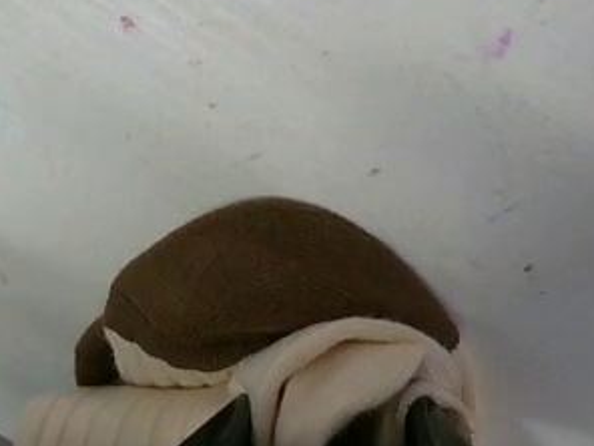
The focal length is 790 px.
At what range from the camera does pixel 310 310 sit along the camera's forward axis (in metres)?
0.138

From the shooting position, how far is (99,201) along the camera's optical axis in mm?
157

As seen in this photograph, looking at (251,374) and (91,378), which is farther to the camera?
(91,378)

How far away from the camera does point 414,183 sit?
125mm

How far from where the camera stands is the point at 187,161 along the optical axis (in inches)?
5.58

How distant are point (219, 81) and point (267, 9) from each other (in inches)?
0.63

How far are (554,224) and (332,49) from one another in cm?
4.3

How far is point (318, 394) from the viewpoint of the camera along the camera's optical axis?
0.130 metres

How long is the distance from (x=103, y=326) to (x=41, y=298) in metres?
0.029

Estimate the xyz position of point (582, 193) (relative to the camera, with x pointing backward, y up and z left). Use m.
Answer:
(-0.115, 0.004, -0.042)

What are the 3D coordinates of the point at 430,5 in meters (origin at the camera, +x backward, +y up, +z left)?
(-0.108, 0.029, -0.018)

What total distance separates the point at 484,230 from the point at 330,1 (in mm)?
42

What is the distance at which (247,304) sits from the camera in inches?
5.56

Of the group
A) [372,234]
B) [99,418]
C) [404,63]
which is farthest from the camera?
[99,418]

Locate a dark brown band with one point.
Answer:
(257, 272)

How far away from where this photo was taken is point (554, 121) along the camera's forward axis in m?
0.110

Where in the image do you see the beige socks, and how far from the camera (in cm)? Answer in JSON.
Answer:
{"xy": [308, 372], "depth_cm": 13.3}

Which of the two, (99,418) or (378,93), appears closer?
(378,93)

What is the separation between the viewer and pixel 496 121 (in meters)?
0.113
